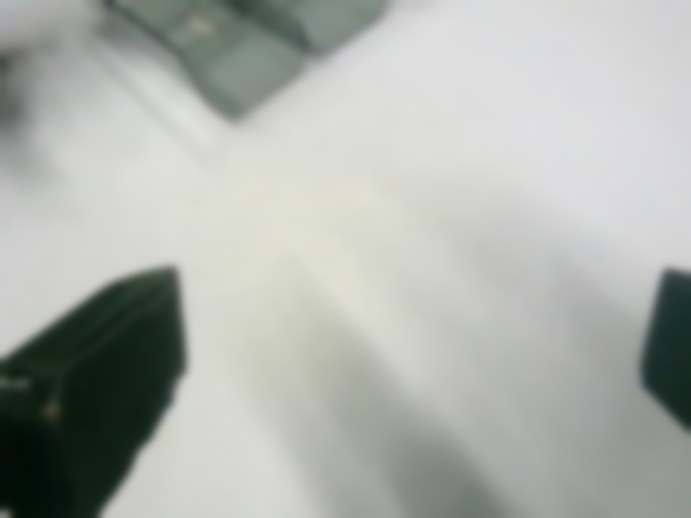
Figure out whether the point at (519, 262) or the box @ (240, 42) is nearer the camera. The point at (519, 262)
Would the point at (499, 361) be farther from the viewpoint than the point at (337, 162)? Nope
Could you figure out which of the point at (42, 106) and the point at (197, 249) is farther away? The point at (42, 106)
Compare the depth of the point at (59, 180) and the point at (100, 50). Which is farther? The point at (100, 50)
